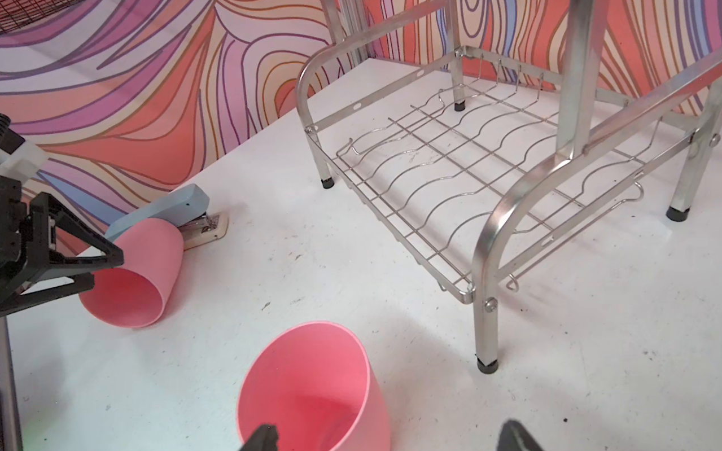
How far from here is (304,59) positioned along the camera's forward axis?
76.7cm

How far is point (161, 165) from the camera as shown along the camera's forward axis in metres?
0.665

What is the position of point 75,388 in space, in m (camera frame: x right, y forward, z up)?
(-0.288, 0.400, -0.155)

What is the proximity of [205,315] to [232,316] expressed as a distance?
1.39 inches

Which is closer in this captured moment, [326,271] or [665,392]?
[665,392]

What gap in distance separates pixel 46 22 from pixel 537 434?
0.707 meters

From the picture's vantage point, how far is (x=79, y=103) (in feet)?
1.870

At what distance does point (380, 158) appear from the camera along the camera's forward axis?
53.2 centimetres

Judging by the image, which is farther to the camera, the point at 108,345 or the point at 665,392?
the point at 108,345

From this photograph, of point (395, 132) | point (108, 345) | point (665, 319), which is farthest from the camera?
point (395, 132)

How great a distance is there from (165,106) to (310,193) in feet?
1.021

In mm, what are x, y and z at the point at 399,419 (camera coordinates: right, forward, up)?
(30, 288, -139)

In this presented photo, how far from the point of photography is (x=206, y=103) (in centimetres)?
67.7

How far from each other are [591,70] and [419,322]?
0.231 metres

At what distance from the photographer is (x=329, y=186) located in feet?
1.691

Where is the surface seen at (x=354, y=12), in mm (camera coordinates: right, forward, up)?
(-12, 777, 407)

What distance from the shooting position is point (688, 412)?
237mm

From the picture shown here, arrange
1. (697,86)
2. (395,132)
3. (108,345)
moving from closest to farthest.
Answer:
(697,86), (108,345), (395,132)

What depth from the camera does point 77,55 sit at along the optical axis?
55.0 centimetres

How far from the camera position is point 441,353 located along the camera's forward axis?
314mm

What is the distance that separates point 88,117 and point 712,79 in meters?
0.721

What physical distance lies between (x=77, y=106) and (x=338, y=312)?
0.495 m

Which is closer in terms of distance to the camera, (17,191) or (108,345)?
(17,191)
